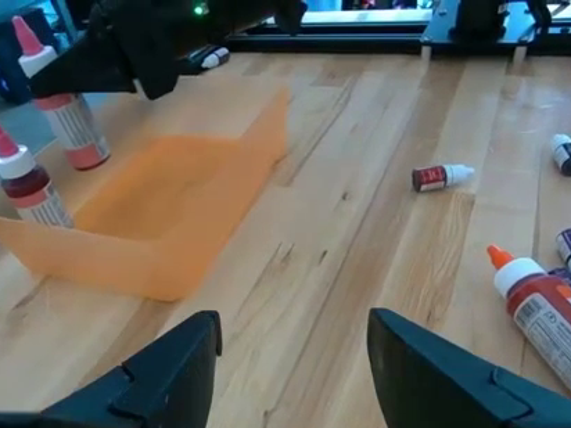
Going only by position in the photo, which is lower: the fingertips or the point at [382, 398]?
The point at [382, 398].
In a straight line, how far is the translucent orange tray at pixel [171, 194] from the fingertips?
Roughly 34.7 cm.
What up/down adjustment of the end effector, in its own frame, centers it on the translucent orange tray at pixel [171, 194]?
Down by 3.9 cm.
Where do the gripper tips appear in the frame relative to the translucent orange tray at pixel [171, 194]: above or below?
Below.
